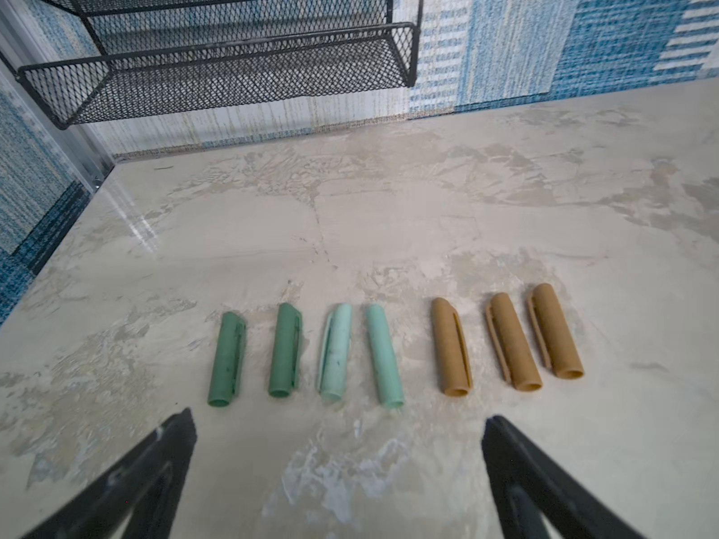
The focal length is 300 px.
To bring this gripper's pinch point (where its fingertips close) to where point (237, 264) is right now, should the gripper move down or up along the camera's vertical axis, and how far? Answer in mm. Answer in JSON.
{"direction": "up", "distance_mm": 52}

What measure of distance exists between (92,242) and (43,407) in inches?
6.04

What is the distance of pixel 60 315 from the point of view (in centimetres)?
22.3

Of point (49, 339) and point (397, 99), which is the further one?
point (397, 99)

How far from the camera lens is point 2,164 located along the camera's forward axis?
0.940ft

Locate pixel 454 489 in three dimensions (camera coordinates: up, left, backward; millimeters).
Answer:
(-100, -45, -153)

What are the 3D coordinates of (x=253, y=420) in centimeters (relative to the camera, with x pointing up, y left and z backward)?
(-8.2, 6.2, -17.4)

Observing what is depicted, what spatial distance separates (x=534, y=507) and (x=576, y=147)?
354 mm

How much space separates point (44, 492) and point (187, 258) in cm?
16.1

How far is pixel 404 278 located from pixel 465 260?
0.050 metres

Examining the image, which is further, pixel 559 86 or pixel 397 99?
pixel 559 86

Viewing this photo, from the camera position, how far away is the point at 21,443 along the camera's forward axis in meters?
0.168

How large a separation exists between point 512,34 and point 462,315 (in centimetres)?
36.6

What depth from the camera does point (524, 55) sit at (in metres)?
0.401

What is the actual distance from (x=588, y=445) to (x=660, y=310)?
0.354 ft

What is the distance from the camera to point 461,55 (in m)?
0.387

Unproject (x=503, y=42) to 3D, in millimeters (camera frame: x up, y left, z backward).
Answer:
(267, -180, -387)

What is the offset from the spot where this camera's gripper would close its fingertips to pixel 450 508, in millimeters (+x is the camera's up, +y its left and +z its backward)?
(-57, -50, -54)

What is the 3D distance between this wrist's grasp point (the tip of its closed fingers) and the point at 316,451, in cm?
8.3

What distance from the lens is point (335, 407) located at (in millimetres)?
178

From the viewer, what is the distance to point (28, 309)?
0.228 meters

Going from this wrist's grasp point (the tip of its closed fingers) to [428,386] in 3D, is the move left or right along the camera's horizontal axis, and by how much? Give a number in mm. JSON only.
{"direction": "right", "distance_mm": 48}

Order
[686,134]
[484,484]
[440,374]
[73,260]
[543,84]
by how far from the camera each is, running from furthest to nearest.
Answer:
[543,84] → [686,134] → [73,260] → [440,374] → [484,484]

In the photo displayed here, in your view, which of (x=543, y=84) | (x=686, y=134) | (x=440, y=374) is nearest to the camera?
(x=440, y=374)

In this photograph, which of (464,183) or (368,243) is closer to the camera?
(368,243)

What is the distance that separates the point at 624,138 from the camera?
0.337 metres

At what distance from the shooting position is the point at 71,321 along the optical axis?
22.0 cm
